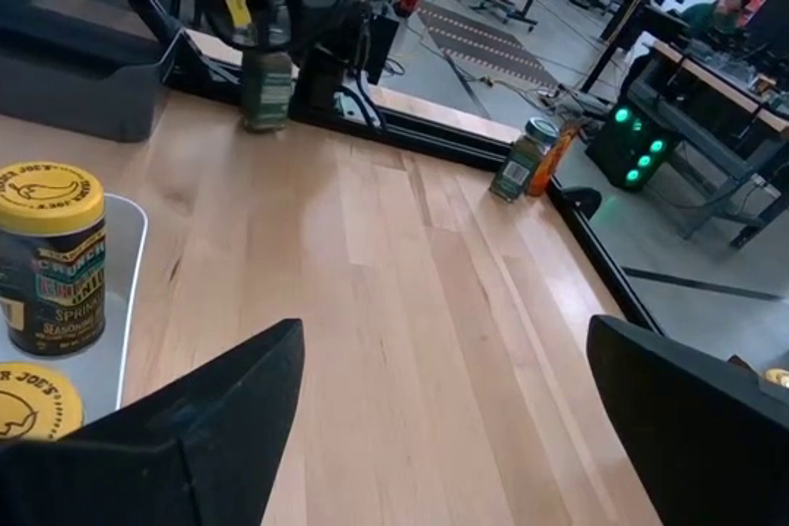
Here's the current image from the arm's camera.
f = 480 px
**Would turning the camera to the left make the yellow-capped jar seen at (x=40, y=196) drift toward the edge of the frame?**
no

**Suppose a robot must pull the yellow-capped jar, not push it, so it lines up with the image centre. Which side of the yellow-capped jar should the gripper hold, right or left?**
right

